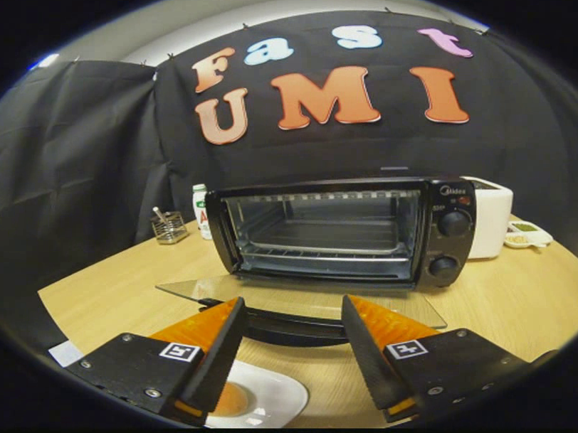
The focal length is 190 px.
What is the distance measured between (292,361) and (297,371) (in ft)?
0.052

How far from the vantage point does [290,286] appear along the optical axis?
0.318 m

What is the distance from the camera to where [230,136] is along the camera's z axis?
778 mm

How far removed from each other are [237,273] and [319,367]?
235 millimetres

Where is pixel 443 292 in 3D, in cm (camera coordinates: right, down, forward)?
(26.5, 13.2, 21.9)

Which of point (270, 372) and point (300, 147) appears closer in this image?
point (270, 372)

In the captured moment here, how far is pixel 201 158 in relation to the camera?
798 millimetres

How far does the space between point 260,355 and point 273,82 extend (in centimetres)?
90.9

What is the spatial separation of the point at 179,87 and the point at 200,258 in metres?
0.917

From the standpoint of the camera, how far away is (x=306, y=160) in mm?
758

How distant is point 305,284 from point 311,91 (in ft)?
2.406

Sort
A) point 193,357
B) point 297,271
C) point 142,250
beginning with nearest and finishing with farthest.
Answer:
point 193,357
point 297,271
point 142,250

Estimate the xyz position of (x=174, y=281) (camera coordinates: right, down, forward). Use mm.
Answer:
(-255, 146, 339)

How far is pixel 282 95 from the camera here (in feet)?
2.238

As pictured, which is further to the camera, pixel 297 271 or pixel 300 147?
pixel 300 147

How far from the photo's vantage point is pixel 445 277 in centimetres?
20.2

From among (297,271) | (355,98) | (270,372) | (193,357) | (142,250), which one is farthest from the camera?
(355,98)

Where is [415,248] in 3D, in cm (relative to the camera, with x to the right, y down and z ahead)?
(18.3, 4.7, 22.2)

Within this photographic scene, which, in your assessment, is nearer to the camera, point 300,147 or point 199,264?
point 199,264

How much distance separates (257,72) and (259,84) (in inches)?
2.79

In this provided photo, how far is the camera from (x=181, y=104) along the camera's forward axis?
71.5cm

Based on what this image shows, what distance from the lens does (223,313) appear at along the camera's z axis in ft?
0.373

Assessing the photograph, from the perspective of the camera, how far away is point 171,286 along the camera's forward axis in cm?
32.6
